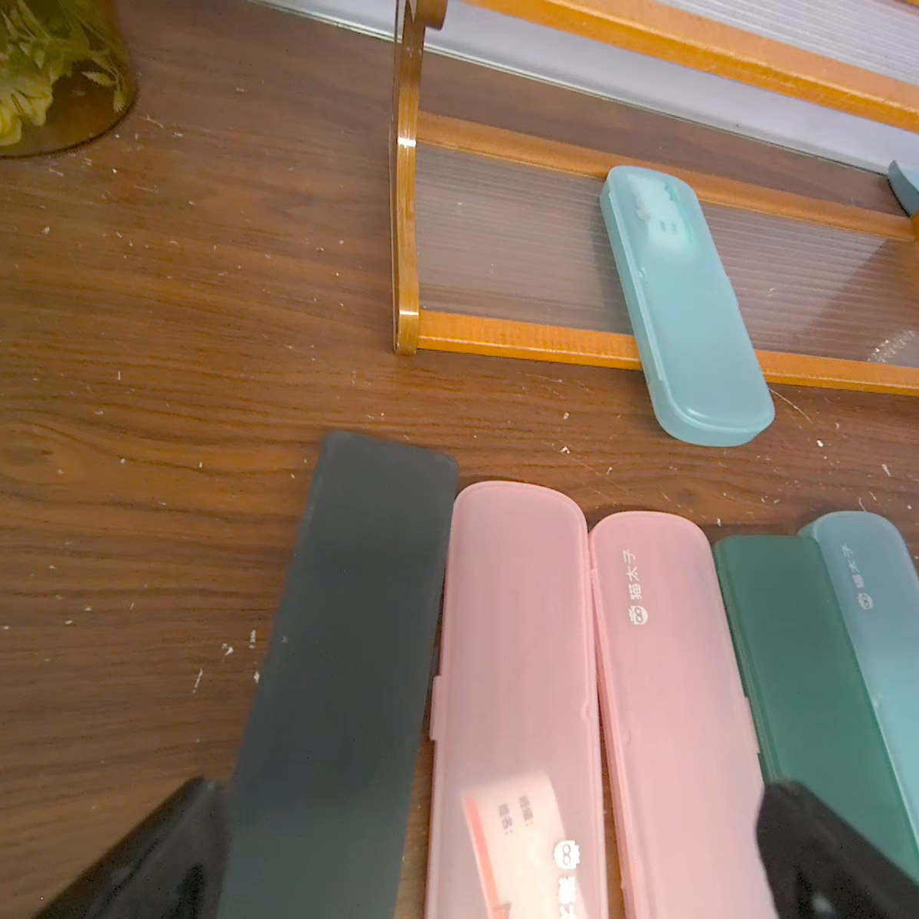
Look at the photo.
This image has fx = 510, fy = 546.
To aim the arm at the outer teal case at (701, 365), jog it 11.9 cm to the right and 1.0 cm up.
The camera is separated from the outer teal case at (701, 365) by 32.0 cm.
